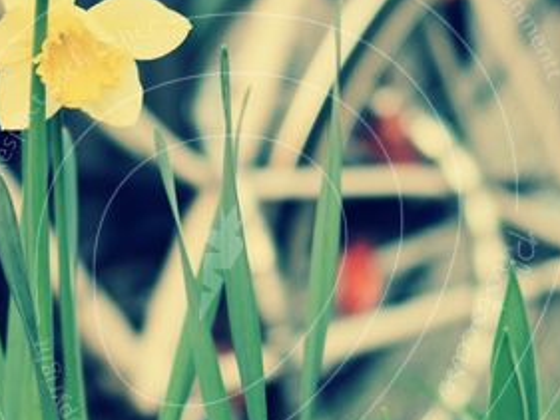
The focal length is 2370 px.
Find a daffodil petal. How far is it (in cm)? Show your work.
Location: (138, 24)
Endpoints: (88, 12), (186, 34)
Size in the image = sqrt((186 - 88)**2 + (34 - 12)**2) = 100 px
True size ~ 3.9 cm
Distance = focal length * true size / size in the image = 2370 * 3.9 / 100 = 92.4 cm
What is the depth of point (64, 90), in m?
0.911
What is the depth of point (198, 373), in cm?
93.6
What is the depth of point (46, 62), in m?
0.911
